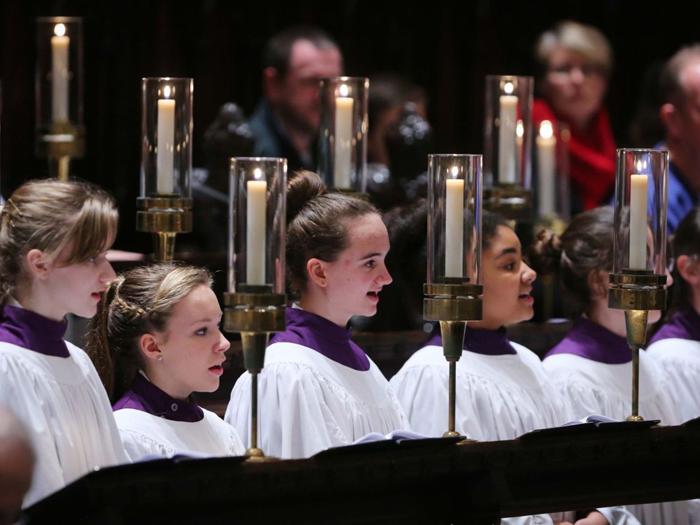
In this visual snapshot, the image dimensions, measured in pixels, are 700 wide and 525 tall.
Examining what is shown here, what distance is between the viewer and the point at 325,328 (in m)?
7.08

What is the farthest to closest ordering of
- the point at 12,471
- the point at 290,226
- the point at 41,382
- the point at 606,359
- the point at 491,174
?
the point at 491,174, the point at 606,359, the point at 290,226, the point at 41,382, the point at 12,471

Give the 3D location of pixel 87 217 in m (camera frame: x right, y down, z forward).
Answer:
(-0.58, -0.10, 6.06)

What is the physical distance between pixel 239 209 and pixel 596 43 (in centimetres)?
821

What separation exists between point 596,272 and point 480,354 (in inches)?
27.9

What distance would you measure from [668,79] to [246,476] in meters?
7.44

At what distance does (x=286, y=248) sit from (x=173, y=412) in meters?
0.75

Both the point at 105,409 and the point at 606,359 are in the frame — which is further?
the point at 606,359

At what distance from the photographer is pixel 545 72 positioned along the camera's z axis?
1383 cm

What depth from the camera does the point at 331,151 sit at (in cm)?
896

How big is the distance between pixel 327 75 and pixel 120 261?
424cm

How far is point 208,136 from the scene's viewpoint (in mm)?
11314

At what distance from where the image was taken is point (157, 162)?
788cm

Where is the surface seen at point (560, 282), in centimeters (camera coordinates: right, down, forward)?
(68, 6, 878)

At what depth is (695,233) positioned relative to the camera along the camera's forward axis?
9.08 metres

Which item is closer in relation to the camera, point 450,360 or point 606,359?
point 450,360

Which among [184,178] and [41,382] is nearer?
[41,382]

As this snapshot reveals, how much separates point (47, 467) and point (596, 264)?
3.13 m

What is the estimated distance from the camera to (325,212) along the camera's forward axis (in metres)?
7.14

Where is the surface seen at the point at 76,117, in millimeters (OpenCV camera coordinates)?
(-943, -499, 9416)

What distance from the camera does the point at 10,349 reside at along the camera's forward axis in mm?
5919

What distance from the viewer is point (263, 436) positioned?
6.80 metres

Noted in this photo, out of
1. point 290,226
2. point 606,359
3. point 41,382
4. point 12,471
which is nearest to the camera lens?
point 12,471
